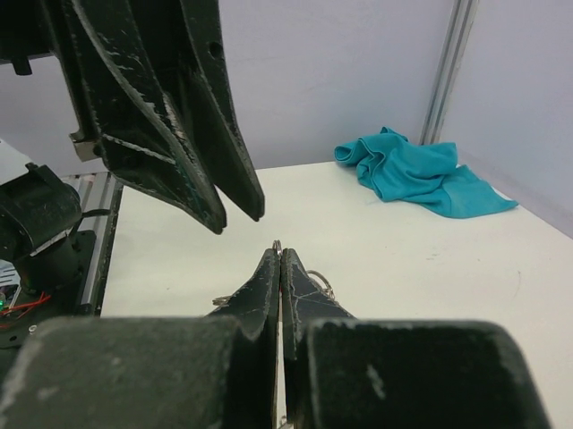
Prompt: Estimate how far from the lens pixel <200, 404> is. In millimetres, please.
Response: 30 millimetres

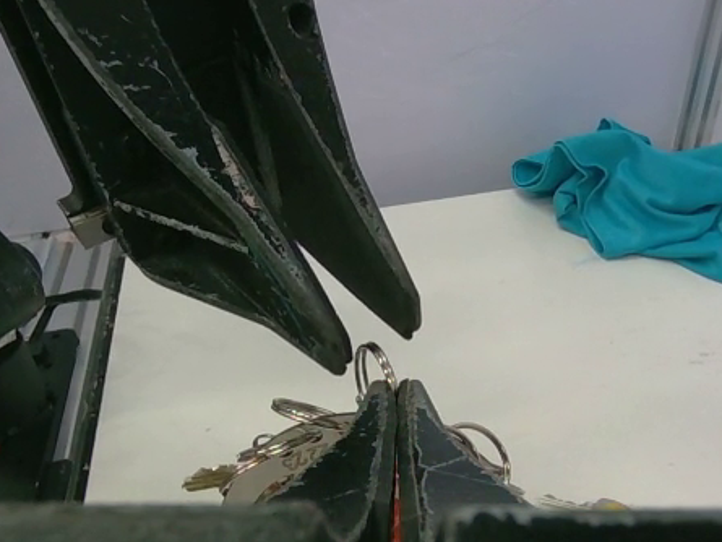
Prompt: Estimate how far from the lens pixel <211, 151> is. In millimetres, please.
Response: 144 millimetres

